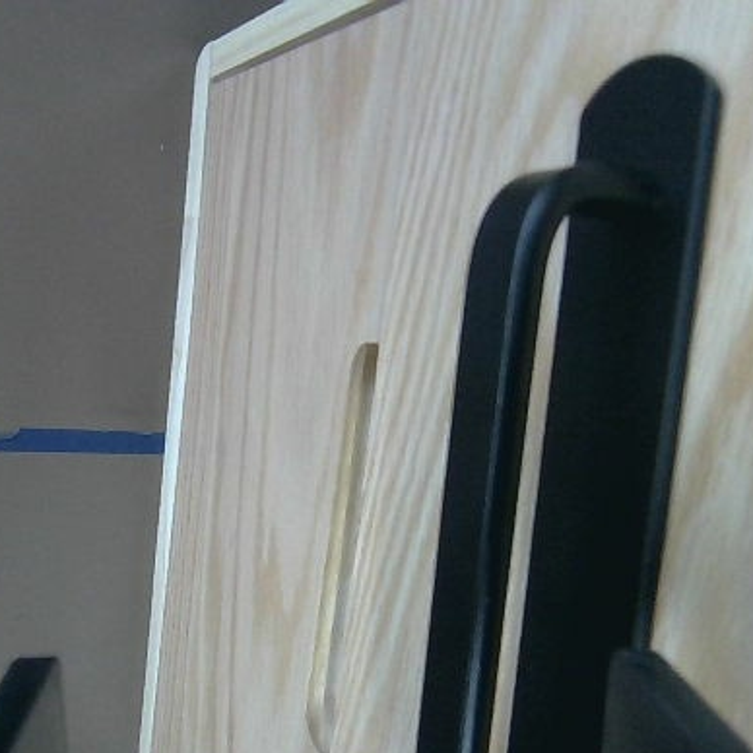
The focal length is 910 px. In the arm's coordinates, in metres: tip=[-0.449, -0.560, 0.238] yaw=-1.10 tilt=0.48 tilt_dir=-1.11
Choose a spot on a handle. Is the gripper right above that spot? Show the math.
Handle: pixel (633, 193)
Where the gripper would land: (35, 452)
Offset right in the image ≈ 0.056 m
Offset up in the image ≈ 0.083 m
Image right, in the arm's axes = (cos(yaw), sin(yaw)) = (cos(-1.10), sin(-1.10)) = (0.454, -0.891)
Image up, in the arm's axes = (-sin(yaw), cos(yaw)) = (0.891, 0.454)
Move = offset right × image right + offset up × image up = 0.056 × (0.454, -0.891) + 0.083 × (0.891, 0.454) = (0.099, -0.012) m
Target = tip + move = (-0.449, -0.560) + (0.099, -0.012) = (-0.350, -0.572) m
Distance to move = √(0.099² + (-0.012)²) = 0.100 m
Lined up (within 0.02 m)? 0.100 ≥ 0.02, so no
